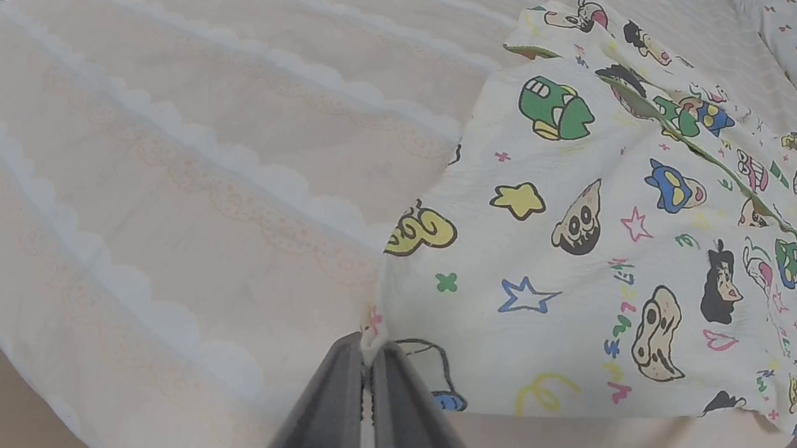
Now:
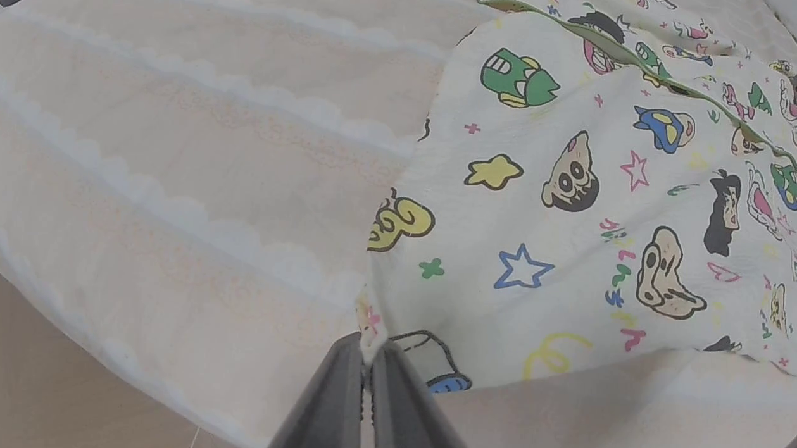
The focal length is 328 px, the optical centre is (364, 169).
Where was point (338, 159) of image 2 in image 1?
[296, 246]
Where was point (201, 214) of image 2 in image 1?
[145, 289]
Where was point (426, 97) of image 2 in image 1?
[406, 175]
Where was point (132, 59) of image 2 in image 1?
[101, 89]
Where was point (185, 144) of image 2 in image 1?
[138, 204]
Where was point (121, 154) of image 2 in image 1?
[74, 202]
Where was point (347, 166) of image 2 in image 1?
[305, 255]
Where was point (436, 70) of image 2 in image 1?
[422, 141]
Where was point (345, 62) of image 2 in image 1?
[322, 123]
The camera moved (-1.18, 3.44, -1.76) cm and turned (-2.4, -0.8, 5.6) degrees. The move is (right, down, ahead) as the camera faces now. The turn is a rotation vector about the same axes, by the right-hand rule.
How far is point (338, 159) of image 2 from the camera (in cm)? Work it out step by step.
Same point in image 1: (296, 246)
Lens distortion: small
With the camera's turn undone = (296, 246) rotated by (2.4, 0.8, -5.6) degrees = (308, 237)
Parallax in y = 237 - 159 = 78 px
Pixels from centre = 237 - 169 = 68 px
Depth = (focal length * move down - pixels from centre * move ahead) / parallax = (328 * 3.44 - 68 * (-1.76)) / 78 = (1128.32 - (-119.68)) / 78 = 1248 / 78 = 16.0 cm
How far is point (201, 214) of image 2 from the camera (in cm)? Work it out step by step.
Same point in image 1: (145, 289)
Lens distortion: too large to triangulate
Depth by eye: about 14.0 cm
